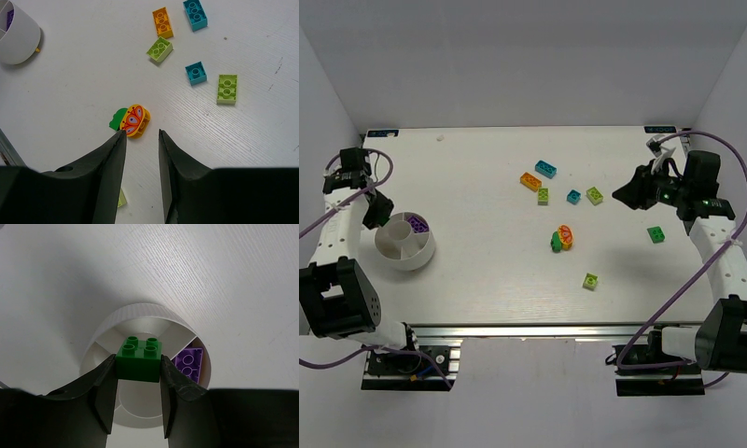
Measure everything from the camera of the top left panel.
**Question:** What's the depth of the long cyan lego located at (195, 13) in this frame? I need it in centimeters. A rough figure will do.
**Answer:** 39 cm

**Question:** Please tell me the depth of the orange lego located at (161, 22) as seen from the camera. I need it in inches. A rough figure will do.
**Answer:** 16 in

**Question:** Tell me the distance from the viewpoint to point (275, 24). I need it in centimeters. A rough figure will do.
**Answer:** 35 cm

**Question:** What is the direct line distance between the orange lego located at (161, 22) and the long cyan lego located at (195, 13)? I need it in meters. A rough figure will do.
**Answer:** 0.07 m

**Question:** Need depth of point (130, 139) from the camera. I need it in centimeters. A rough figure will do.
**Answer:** 38 cm

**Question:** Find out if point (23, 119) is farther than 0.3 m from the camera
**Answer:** yes

